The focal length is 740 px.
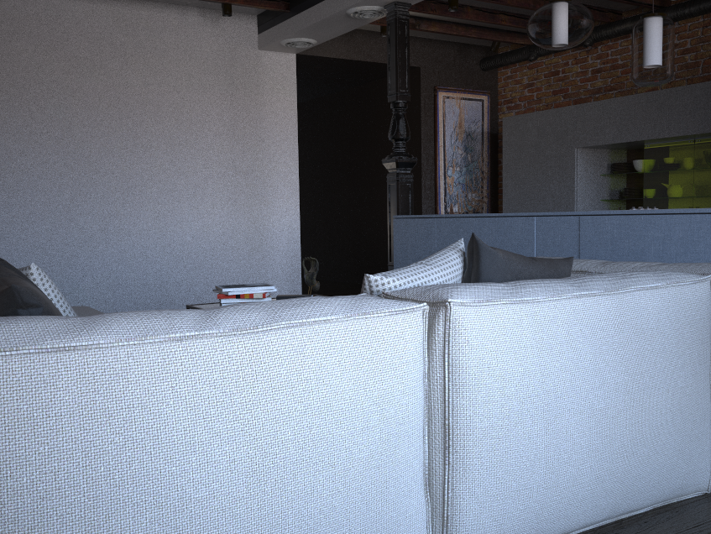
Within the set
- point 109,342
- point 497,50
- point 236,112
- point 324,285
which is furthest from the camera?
point 324,285

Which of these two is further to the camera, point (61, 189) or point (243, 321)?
point (61, 189)

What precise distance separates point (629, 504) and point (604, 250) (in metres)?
1.98

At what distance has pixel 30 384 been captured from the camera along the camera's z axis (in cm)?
119

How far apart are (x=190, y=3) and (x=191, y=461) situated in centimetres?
598

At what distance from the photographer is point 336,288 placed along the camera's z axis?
8.77 m

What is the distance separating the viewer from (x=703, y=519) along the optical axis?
80.0 inches

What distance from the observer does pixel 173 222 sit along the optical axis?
21.7 ft

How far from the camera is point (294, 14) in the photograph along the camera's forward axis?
6366 mm

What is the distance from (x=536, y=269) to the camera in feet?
7.29

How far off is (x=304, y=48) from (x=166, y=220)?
6.75 feet

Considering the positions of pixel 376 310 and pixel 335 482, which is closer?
pixel 335 482

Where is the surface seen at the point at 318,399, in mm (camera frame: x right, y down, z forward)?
(-73, 260, 1455)

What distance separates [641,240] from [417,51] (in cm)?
494

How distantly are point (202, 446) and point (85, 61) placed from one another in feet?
18.4

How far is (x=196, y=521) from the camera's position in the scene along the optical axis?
1.30 meters

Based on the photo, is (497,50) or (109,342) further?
(497,50)

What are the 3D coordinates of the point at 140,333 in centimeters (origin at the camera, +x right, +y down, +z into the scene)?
(-39, 12, 132)

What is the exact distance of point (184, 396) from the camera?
4.33ft

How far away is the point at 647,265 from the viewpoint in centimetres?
254

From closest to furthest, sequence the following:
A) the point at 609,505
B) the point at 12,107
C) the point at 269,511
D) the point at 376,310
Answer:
the point at 269,511 → the point at 376,310 → the point at 609,505 → the point at 12,107

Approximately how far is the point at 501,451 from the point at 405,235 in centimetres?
355

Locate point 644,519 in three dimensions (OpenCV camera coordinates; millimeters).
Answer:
(788, 689, 2040)
